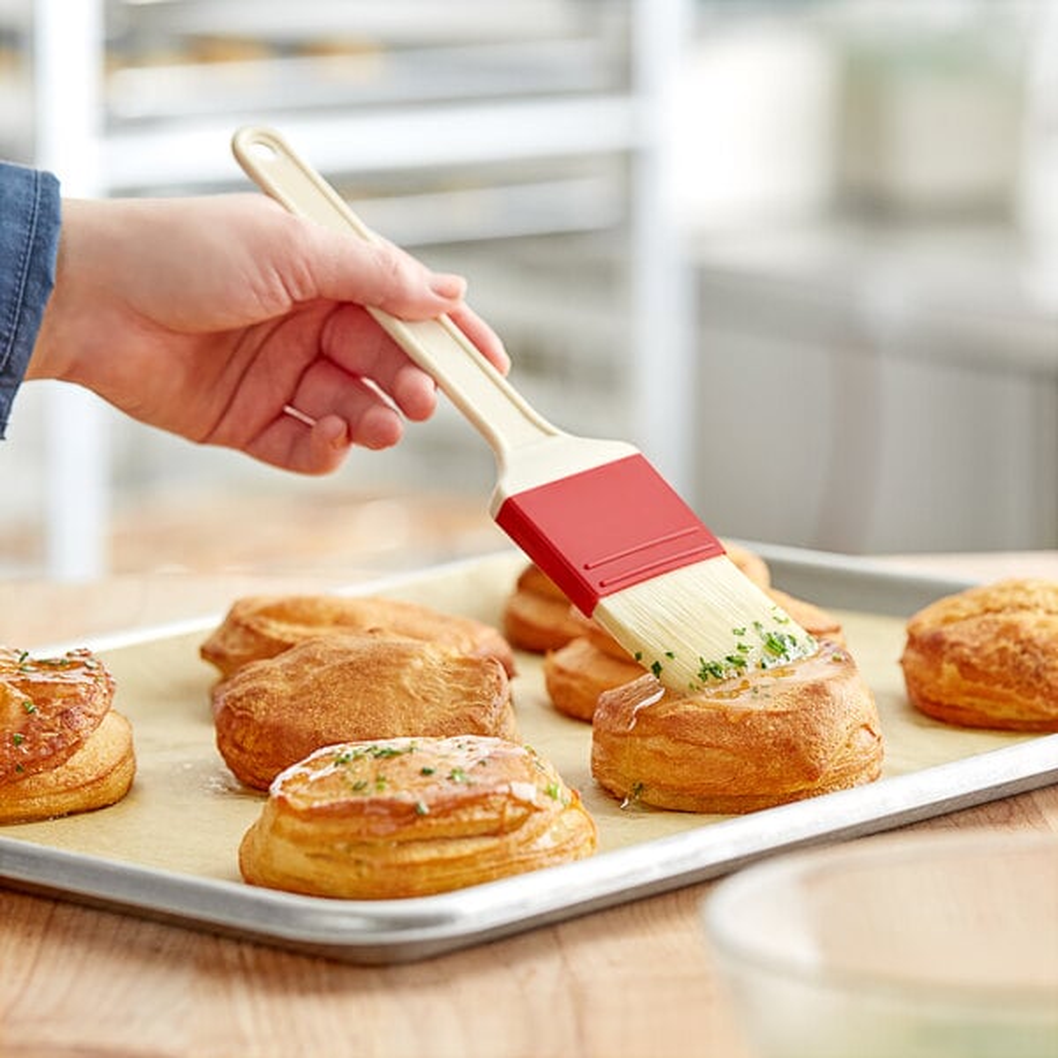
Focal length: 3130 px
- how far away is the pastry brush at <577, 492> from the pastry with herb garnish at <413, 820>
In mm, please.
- About 186 millimetres.
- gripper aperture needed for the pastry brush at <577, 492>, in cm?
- About 4.6 centimetres.
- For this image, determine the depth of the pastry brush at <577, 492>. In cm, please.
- About 97.1 centimetres.
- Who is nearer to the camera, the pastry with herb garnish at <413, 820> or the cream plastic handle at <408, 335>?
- The pastry with herb garnish.
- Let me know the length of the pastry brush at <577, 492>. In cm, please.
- About 22.6 centimetres.
